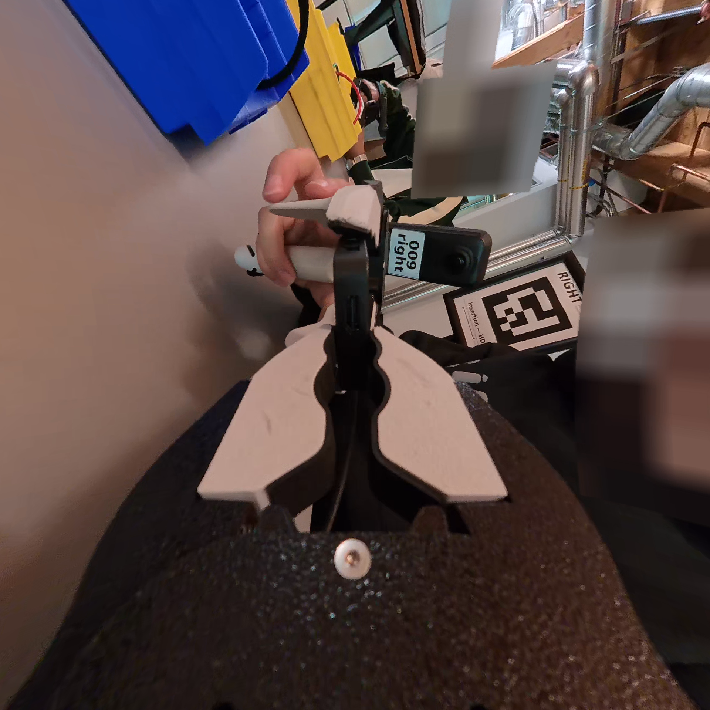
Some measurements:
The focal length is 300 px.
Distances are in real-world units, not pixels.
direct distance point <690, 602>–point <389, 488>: 0.34 meters.
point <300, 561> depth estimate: 0.05 meters.
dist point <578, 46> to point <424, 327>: 3.18 meters.
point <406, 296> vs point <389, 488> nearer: Point <389, 488>.
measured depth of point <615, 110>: 3.01 meters.
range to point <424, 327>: 3.76 meters.
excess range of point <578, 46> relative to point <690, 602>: 2.76 meters.
